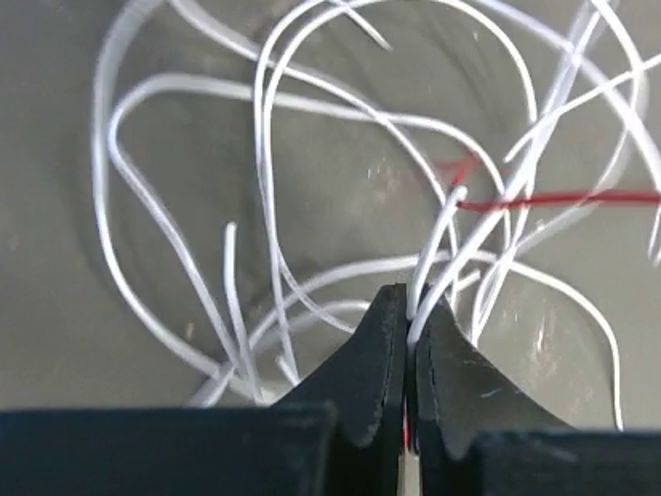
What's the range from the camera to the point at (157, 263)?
Its depth is about 0.160m.
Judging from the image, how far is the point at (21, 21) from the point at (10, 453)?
0.131m
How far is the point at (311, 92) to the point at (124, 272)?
approx 0.065m
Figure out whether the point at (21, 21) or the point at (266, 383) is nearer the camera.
The point at (21, 21) sits closer.
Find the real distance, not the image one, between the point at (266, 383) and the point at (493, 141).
Best guess: 0.098m.
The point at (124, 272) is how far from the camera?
Roughly 0.157m from the viewpoint.
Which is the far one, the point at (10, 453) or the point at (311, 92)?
I'd go with the point at (311, 92).
